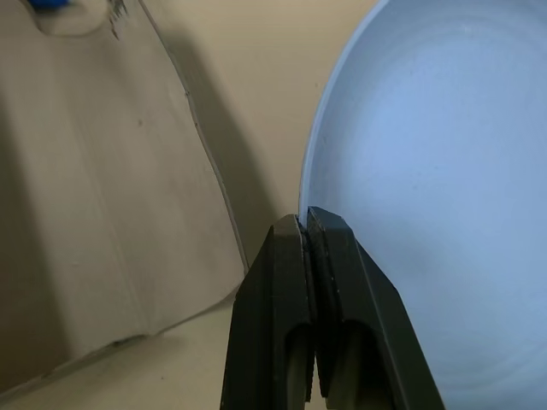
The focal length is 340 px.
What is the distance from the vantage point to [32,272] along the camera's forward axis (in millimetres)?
133

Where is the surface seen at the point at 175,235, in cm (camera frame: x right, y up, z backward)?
(-4.1, -1.3, -15.1)

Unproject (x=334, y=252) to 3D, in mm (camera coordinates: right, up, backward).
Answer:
(14, -10, -70)

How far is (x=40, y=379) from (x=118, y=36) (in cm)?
16.5

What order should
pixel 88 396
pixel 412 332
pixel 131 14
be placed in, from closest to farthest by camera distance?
pixel 412 332, pixel 88 396, pixel 131 14

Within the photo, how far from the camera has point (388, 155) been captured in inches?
4.87

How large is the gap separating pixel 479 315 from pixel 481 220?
0.037 m

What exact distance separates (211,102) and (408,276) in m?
0.128

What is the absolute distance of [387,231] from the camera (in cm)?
12.0

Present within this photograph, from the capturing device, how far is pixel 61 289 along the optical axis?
0.133m

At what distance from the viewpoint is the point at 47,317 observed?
0.419 ft

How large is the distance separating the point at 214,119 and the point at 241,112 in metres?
0.016

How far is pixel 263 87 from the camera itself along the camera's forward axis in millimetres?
192

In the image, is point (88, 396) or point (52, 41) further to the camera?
point (52, 41)

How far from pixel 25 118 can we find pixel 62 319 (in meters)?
0.094

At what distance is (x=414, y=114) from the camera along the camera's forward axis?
0.127m

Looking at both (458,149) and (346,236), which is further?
(458,149)

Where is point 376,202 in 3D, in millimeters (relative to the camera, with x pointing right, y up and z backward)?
(39, 1, -120)

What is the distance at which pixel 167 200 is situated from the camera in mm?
155

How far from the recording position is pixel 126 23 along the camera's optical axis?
18.5cm

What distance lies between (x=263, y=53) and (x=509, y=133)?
136 millimetres

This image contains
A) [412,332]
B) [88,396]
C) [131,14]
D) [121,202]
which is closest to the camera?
[412,332]

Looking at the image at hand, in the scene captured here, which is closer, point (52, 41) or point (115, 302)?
point (115, 302)
